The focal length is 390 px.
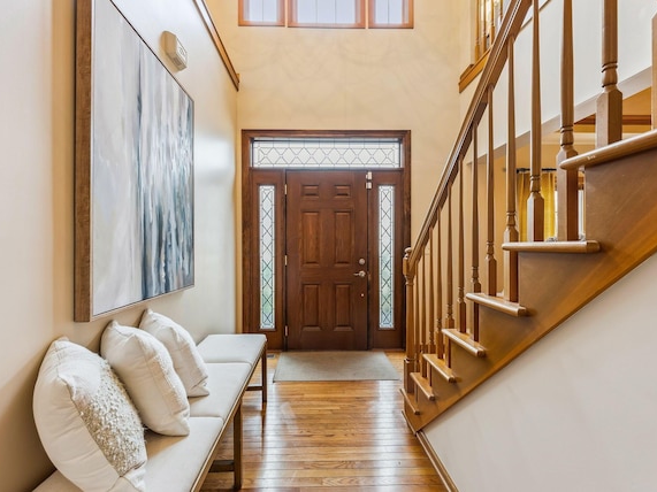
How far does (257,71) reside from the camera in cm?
438

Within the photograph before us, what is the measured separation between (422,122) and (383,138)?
0.49 meters

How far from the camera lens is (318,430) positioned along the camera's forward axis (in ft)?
8.43

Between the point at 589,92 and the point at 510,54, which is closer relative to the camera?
the point at 510,54

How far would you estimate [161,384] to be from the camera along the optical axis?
1421 mm

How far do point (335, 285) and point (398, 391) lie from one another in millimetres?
1533

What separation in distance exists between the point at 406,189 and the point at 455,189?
530 millimetres

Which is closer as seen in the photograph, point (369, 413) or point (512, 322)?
point (512, 322)

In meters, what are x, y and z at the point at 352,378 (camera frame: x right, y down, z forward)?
(0.22, 1.21, 3.53)

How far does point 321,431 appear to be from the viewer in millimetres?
2554

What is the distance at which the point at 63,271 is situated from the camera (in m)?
1.33

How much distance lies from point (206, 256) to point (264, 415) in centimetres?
129

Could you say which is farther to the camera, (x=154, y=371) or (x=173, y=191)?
(x=173, y=191)

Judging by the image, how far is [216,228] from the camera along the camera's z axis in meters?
3.48

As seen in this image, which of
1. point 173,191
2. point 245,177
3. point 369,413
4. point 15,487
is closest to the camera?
point 15,487

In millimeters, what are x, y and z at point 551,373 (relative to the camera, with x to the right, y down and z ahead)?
(675, 385, 1194)

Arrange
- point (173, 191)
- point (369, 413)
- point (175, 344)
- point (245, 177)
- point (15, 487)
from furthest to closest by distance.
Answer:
point (245, 177)
point (369, 413)
point (173, 191)
point (175, 344)
point (15, 487)

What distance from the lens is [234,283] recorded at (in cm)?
422

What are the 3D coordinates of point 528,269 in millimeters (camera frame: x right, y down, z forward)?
(646, 76, 1272)

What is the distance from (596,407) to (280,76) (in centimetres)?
429

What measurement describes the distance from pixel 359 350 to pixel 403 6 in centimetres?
400

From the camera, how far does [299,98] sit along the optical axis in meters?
4.40

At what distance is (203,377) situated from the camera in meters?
1.88
